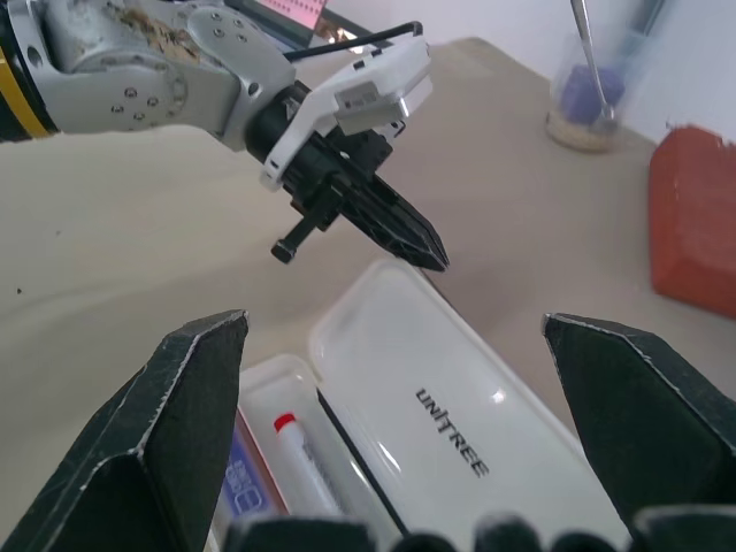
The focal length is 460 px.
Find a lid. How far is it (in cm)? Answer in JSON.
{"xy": [461, 447], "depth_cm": 23.4}
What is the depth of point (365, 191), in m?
0.252
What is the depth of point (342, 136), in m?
0.253
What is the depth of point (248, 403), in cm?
28.3
